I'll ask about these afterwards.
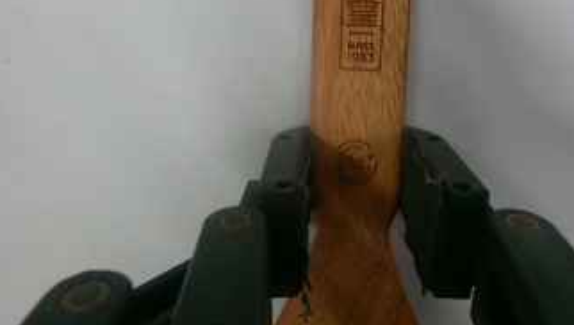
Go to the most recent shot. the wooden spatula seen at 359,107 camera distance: 8.8 centimeters
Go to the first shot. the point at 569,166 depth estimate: 10.9 centimeters
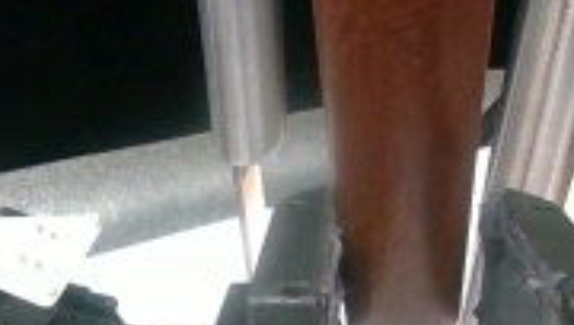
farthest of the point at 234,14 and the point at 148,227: the point at 148,227
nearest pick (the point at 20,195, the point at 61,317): the point at 61,317
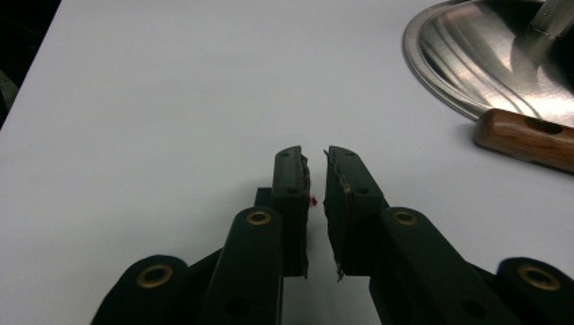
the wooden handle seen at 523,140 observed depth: 12.9 centimeters
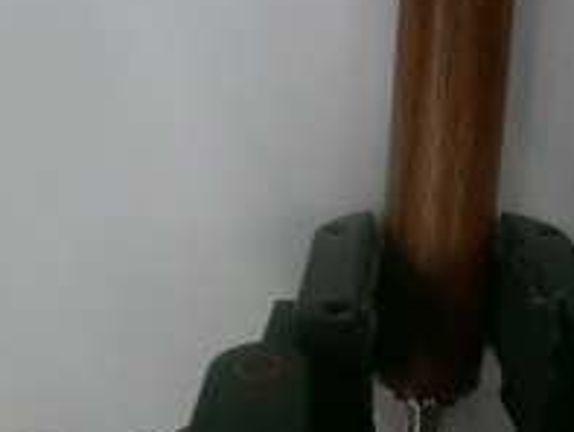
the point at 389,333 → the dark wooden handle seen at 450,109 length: 3.2 centimeters
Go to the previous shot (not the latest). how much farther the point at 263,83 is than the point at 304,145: 2.9 centimeters
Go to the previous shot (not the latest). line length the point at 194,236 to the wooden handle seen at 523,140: 14.9 centimeters
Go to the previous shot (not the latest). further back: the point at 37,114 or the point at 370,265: the point at 37,114
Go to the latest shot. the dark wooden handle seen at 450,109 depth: 8.2 centimeters
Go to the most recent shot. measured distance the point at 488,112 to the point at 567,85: 3.2 centimeters
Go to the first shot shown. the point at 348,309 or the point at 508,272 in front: the point at 508,272
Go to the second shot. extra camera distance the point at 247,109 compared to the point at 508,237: 6.2 centimeters
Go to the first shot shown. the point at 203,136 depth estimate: 11.2 centimeters
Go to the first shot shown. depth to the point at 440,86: 10.7 centimeters
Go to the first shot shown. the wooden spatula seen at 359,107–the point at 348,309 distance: 5.0 centimeters
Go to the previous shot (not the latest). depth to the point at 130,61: 19.2 centimeters
